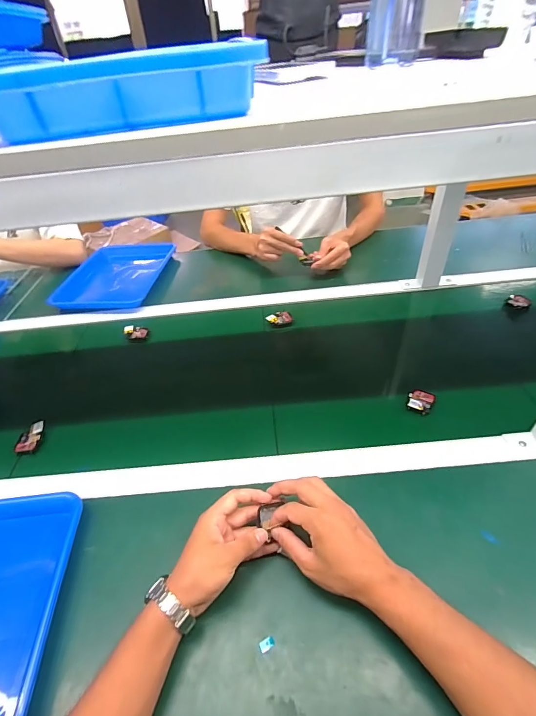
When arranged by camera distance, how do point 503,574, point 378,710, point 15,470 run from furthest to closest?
1. point 15,470
2. point 503,574
3. point 378,710

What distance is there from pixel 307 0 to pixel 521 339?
75.8 centimetres

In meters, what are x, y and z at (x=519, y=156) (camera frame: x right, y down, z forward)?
(0.192, -0.155, 0.284)

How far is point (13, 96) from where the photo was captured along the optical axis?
24.3cm

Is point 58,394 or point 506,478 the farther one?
point 58,394

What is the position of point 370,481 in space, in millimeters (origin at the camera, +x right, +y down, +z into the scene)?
(139, 168, 497)

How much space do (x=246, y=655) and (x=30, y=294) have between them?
0.96 metres

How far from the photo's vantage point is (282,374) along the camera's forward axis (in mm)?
1265

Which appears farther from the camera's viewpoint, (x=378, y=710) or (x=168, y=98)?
(x=378, y=710)

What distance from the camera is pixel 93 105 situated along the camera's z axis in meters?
0.26

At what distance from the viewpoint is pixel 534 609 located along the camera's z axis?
1.270 ft

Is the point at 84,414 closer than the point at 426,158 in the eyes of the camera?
No

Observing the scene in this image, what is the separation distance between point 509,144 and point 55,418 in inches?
75.52

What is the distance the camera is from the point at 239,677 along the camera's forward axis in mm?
352

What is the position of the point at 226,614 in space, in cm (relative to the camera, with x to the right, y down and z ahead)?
(-4.6, 27.8, 39.2)

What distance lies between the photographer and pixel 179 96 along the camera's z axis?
0.27 meters

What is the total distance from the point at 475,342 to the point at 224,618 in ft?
2.40

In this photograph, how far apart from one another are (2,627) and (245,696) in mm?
278

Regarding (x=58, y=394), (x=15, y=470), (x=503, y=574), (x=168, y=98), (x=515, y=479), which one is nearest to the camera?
(x=168, y=98)

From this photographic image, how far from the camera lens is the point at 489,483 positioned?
0.48 metres

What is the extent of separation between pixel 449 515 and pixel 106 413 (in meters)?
1.59

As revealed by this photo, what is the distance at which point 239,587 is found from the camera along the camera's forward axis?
411 mm

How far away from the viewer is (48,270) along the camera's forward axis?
40.09 inches
